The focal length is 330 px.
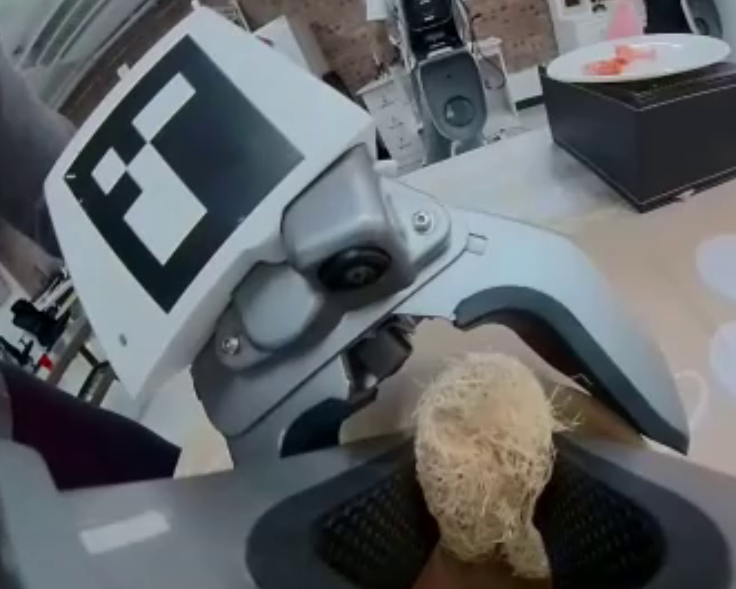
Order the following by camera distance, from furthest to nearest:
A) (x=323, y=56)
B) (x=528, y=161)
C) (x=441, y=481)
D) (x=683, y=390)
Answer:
(x=323, y=56) > (x=528, y=161) > (x=683, y=390) > (x=441, y=481)

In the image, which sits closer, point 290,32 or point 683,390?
point 683,390

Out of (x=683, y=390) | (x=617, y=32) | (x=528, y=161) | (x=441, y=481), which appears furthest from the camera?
(x=528, y=161)

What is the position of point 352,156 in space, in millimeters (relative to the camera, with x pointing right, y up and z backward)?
(-5, 36, -86)

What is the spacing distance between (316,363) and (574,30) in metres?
3.025

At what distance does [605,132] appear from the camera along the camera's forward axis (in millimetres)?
204

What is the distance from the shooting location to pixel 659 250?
17.0 centimetres

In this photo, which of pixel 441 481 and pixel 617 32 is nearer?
pixel 441 481

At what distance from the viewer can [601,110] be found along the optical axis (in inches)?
7.67

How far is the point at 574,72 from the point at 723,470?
0.974 feet

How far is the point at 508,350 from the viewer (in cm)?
19.4

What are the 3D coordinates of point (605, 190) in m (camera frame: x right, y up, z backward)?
(0.209, 0.097, -0.240)

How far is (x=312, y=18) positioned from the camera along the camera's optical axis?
2633 mm

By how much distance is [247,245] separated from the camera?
8.9 centimetres

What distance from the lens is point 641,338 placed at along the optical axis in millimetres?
83

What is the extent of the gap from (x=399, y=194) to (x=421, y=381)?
0.146 m

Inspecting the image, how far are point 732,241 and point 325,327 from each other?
26.0 centimetres

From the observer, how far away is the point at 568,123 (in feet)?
0.905

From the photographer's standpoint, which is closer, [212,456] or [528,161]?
[212,456]

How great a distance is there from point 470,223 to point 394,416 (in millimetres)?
148

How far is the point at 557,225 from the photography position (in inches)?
9.59

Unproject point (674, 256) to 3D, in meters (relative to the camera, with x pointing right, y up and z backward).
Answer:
(0.202, 0.024, -0.159)

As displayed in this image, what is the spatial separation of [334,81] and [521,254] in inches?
132.17
